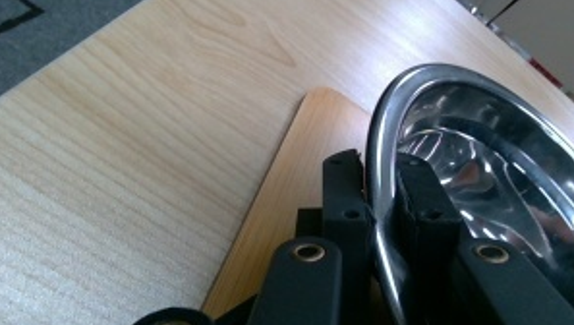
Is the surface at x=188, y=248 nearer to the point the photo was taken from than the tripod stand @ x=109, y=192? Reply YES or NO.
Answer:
There isn't a tripod stand in this view.
